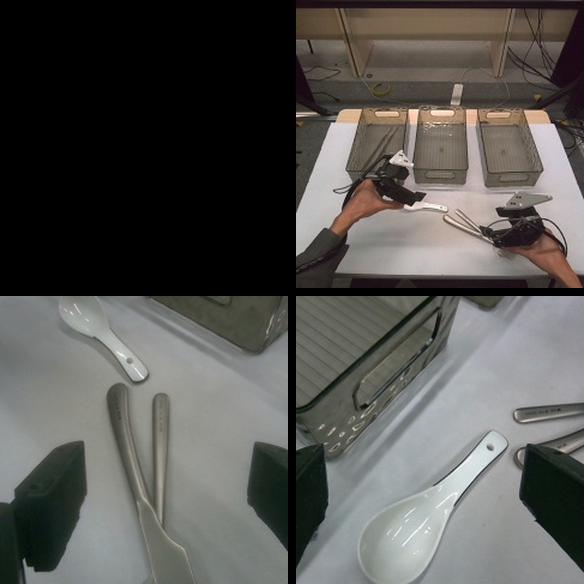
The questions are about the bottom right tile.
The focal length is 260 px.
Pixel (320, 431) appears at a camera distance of 5 inches.
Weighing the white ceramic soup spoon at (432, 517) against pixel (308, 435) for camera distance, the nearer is pixel (308, 435).
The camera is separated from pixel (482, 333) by 10 inches.
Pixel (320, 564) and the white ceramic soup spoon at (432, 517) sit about 3 inches from each other.
